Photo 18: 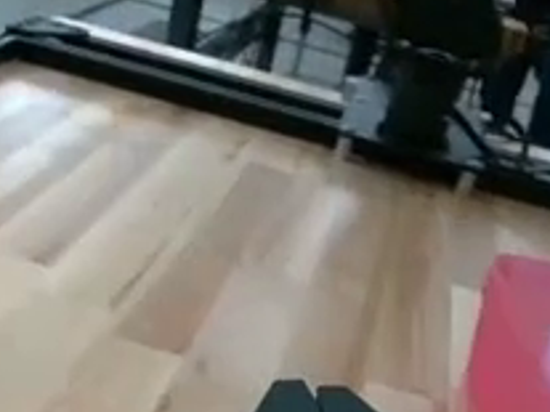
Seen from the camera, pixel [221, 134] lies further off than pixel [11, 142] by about 12.1 centimetres.
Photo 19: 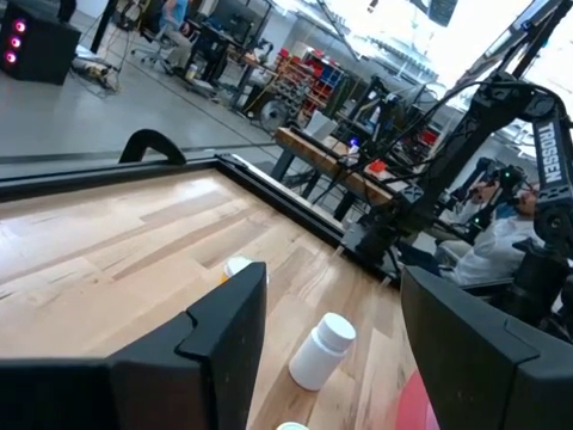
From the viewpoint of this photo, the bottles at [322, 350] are 36.2 centimetres away.
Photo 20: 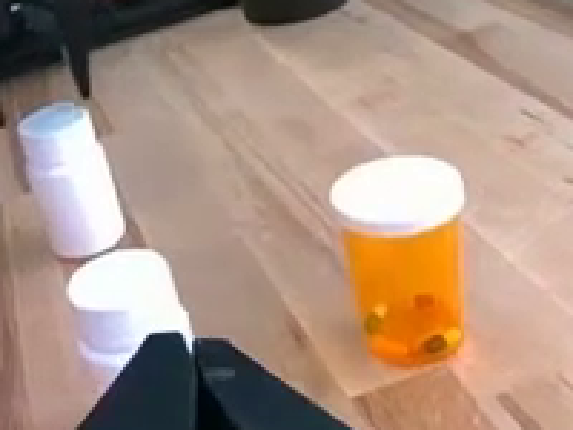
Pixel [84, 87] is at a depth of 43.3 centimetres.
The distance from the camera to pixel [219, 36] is 71.3 centimetres.
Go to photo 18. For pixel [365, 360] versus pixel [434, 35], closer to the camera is pixel [365, 360].
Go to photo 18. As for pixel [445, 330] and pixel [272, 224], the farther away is pixel [272, 224].
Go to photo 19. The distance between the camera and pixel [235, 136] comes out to 492.1 centimetres.
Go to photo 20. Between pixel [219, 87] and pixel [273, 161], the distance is 12.8 centimetres.
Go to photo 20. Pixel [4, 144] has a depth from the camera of 60.6 centimetres.
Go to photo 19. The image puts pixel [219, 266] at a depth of 49.7 centimetres.
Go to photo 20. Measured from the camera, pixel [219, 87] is 62.2 centimetres away.
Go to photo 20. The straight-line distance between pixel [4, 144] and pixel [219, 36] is 19.6 centimetres.
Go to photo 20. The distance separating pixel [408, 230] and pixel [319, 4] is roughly 40.7 centimetres.
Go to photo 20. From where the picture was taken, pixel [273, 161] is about 51.4 centimetres away.
